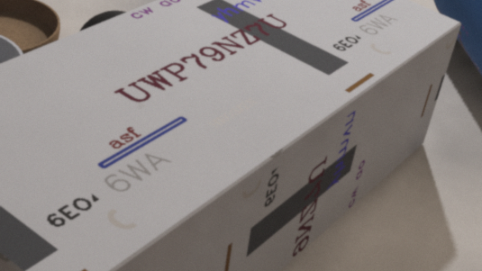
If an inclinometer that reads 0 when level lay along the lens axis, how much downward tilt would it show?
~37 deg
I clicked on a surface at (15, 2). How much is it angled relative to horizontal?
~84 deg
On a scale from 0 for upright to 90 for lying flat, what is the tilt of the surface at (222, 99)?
~90 deg
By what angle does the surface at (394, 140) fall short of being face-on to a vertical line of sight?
~90 deg
